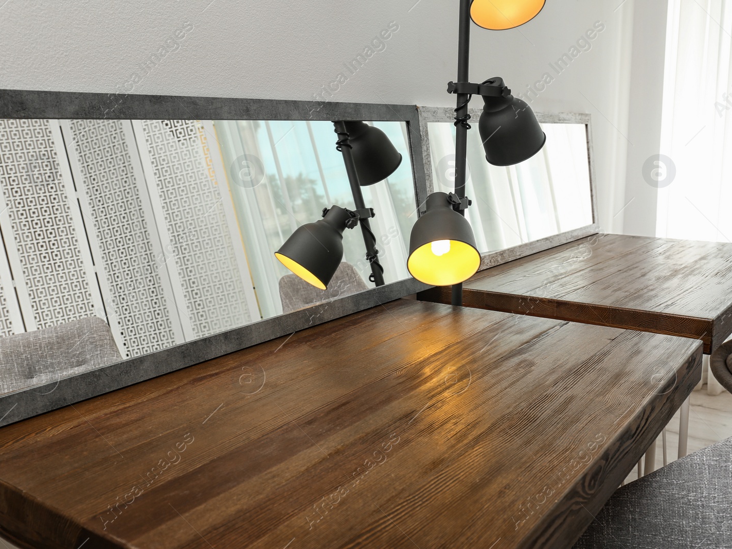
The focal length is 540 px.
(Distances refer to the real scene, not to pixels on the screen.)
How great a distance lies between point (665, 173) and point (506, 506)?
3.05 meters

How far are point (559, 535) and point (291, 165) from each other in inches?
36.7

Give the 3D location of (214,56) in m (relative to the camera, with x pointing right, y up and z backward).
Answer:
(-0.34, 0.48, -1.18)

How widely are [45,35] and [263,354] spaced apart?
70 centimetres

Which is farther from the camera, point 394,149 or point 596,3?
point 596,3

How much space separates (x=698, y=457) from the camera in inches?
32.9

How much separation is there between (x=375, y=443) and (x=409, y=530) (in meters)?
0.18

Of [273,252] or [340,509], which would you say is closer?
[340,509]

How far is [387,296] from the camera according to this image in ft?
4.77

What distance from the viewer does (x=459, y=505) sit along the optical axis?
58 centimetres

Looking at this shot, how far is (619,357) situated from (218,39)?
1.06m

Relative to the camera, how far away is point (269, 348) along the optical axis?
1133 millimetres

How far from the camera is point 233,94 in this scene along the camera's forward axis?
1.21 metres

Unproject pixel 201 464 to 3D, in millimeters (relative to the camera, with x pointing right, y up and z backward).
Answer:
(-212, -244, -683)

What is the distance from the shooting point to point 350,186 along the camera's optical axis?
4.48 feet

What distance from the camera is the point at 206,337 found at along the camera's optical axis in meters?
1.06

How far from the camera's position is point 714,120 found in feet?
9.44

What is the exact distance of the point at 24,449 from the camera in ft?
2.41

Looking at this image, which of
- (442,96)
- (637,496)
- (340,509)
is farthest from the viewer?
(442,96)

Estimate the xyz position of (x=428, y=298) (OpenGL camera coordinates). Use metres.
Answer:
(0.19, -0.08, -1.68)

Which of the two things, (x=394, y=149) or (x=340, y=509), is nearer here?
(x=340, y=509)

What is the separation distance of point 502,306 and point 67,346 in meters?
1.08

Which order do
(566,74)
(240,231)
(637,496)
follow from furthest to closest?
(566,74), (240,231), (637,496)
